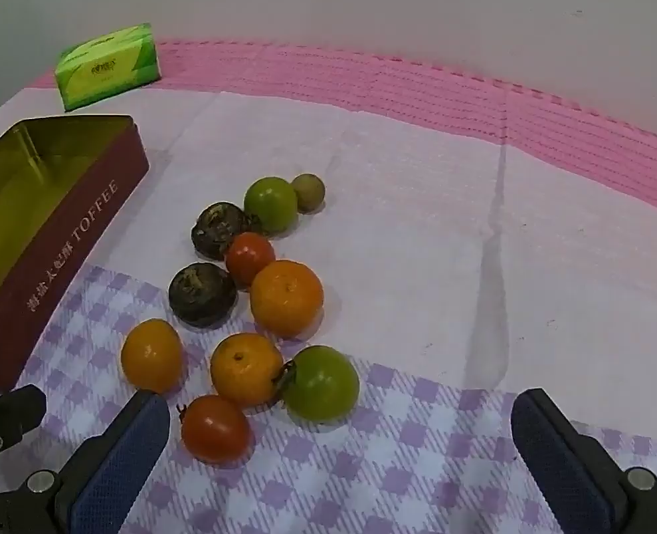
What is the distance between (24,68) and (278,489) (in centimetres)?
98.0

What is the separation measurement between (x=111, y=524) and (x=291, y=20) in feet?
1.790

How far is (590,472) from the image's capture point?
62 mm

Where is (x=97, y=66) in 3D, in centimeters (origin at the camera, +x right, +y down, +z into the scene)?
(-27.6, -23.8, 38.7)

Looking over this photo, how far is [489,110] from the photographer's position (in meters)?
0.385

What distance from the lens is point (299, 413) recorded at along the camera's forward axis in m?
0.182

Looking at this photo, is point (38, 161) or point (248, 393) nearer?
point (248, 393)

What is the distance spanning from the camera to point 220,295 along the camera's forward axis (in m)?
0.221

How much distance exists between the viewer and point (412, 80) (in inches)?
16.54

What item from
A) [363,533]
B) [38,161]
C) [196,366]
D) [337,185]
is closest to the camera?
[363,533]

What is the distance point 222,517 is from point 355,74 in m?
0.435

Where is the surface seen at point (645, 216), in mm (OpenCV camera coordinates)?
(291, -48, 292)

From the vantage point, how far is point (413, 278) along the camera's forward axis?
9.93 inches

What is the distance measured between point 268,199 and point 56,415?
0.189 metres

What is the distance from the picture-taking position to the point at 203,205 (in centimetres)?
29.5

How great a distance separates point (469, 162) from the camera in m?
0.326

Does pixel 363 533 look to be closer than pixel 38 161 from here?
Yes

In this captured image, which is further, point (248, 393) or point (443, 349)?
point (443, 349)

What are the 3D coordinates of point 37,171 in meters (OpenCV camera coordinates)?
(-0.299, -0.098, 0.333)

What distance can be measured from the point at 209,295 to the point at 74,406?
107 millimetres

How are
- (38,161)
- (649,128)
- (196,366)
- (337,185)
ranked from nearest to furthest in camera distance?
1. (196,366)
2. (337,185)
3. (38,161)
4. (649,128)

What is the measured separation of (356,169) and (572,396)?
22.8cm

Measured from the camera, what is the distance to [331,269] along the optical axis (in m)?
0.257
